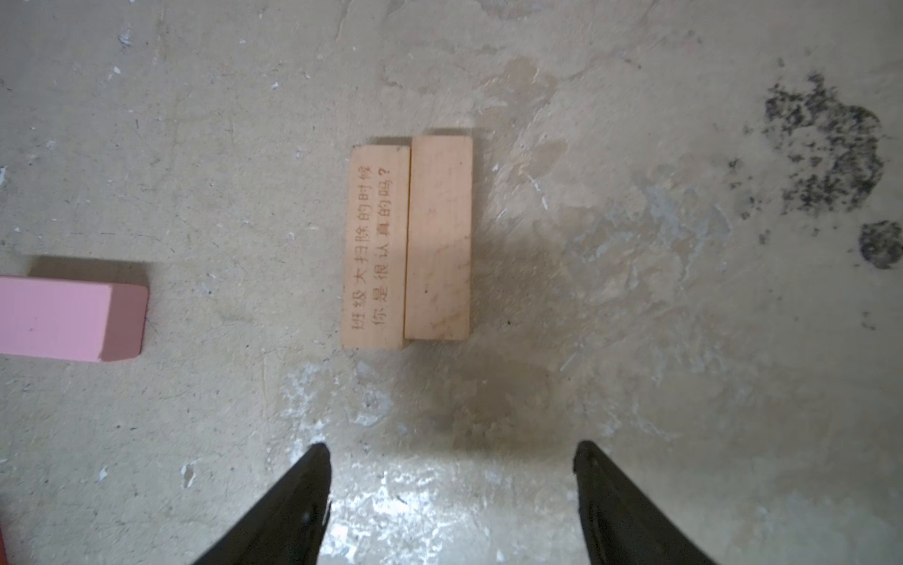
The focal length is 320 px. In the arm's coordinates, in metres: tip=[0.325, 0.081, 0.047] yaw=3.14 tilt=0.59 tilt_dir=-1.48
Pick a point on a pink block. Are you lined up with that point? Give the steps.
Pink block: pixel (73, 320)
Going straight down, the gripper lands at: (452, 423)
Gap right in the picture ≈ -0.149 m
Gap up in the picture ≈ 0.041 m
Picture right, in the arm's axes = (cos(yaw), sin(yaw)) = (cos(3.14), sin(3.14)) = (-1.000, 0.002)
Picture up, in the arm's axes = (-sin(yaw), cos(yaw)) = (-0.002, -1.000)
Move = gap right × picture right + gap up × picture up = -0.149 × (-1.000, 0.002) + 0.041 × (-0.002, -1.000) = (0.149, -0.041) m
Target = tip + move = (0.325, 0.081) + (0.149, -0.041) = (0.474, 0.040) m
Length of the move = √(0.149² + (-0.041)²) = 0.155 m
Lined up (within 0.02 m)? 0.155 ≥ 0.02, so no
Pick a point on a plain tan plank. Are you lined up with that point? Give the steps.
Plain tan plank: pixel (437, 310)
Going straight down, the gripper lands at: (452, 423)
Gap right in the picture ≈ -0.004 m
Gap up in the picture ≈ 0.043 m
Picture right, in the arm's axes = (cos(yaw), sin(yaw)) = (cos(3.14), sin(3.14)) = (-1.000, 0.002)
Picture up, in the arm's axes = (-sin(yaw), cos(yaw)) = (-0.002, -1.000)
Move = gap right × picture right + gap up × picture up = -0.004 × (-1.000, 0.002) + 0.043 × (-0.002, -1.000) = (0.004, -0.043) m
Target = tip + move = (0.325, 0.081) + (0.004, -0.043) = (0.329, 0.038) m
Length of the move = √(0.004² + (-0.043)²) = 0.043 m
Lined up (within 0.02 m)? 0.043 ≥ 0.02, so no
